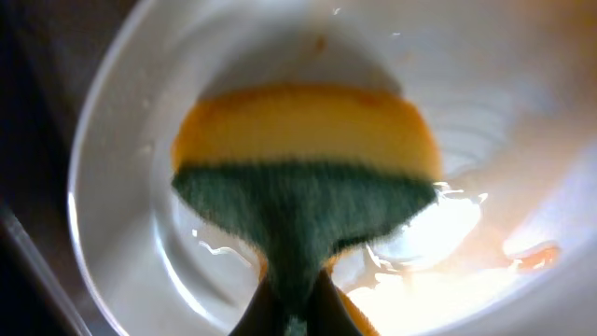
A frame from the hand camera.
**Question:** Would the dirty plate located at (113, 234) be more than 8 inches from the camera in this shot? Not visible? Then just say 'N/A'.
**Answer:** no

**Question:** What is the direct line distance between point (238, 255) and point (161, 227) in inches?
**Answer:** 1.0

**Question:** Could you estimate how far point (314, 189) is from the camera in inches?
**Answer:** 3.0

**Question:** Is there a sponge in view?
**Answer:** yes

